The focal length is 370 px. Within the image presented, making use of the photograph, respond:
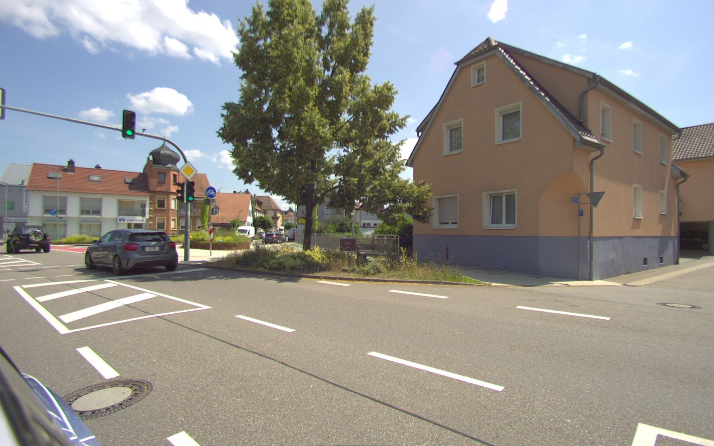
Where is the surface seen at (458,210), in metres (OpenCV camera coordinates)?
(4.68, -0.46, 16.23)

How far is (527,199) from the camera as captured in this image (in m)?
13.7

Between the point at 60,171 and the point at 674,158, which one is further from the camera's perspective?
the point at 60,171

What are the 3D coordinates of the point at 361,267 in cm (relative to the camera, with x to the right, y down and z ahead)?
(33, 144, 1215)

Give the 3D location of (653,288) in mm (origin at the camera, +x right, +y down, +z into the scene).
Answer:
(9229, 1975, 11335)

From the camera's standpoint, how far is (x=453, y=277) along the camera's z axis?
36.9 feet

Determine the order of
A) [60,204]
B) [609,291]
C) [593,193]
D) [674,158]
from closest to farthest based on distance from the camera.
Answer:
[609,291] → [593,193] → [674,158] → [60,204]

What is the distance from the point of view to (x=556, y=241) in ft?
43.6

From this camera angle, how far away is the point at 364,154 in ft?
44.7

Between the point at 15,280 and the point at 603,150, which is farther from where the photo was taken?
the point at 603,150

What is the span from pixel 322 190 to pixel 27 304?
11.9 metres

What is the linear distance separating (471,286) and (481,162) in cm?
649

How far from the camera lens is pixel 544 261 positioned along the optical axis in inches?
523

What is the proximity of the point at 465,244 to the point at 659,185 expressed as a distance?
1055 cm

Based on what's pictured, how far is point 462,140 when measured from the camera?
1614 centimetres

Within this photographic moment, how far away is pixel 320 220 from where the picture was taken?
59891 mm

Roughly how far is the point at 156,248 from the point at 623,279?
53.6ft

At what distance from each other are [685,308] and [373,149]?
950cm

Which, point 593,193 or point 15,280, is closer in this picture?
point 15,280

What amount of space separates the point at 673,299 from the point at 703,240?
31.3 m

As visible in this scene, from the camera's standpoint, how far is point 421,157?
711 inches

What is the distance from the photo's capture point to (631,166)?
15698mm

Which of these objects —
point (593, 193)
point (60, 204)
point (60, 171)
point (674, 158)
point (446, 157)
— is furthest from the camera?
point (60, 171)
